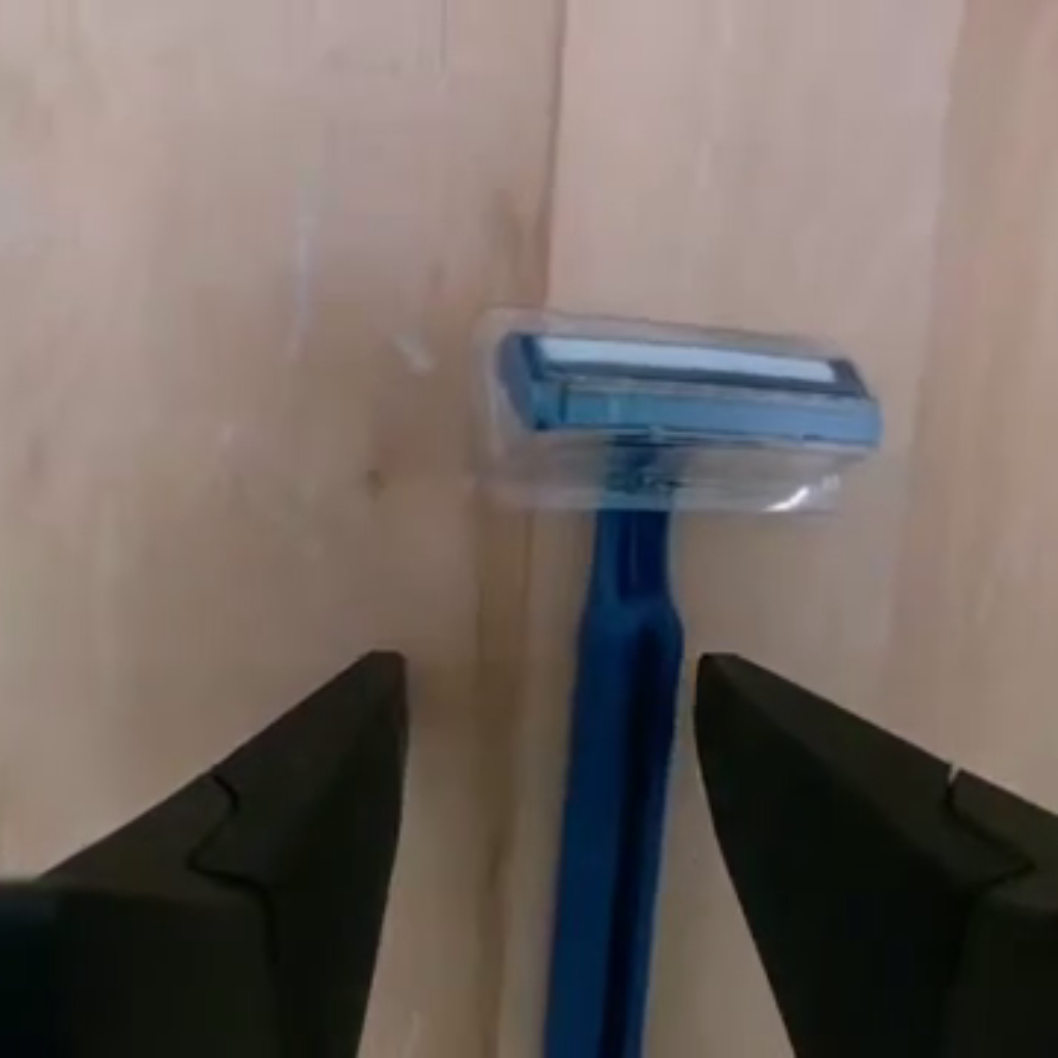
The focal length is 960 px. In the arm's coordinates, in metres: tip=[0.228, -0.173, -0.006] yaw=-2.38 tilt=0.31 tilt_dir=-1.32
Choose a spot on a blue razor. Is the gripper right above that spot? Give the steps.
Blue razor: at (639, 615)
Spot straight below the gripper: (550, 697)
Offset right in the image ≈ 0.009 m
Offset up in the image ≈ 0.009 m
Image right, in the arm's axes = (cos(yaw), sin(yaw)) = (cos(-2.38), sin(-2.38)) = (-0.724, -0.690)
Image up, in the arm's axes = (-sin(yaw), cos(yaw)) = (0.690, -0.724)
Move = offset right × image right + offset up × image up = 0.009 × (-0.724, -0.690) + 0.009 × (0.690, -0.724) = (0.000, -0.013) m
New position = tip + move = (0.228, -0.173) + (0.000, -0.013) = (0.228, -0.186) m
Length of the move = √(0.000² + (-0.013)²) = 0.013 m
Lined up (within 0.02 m)? 0.013 < 0.02, so yes
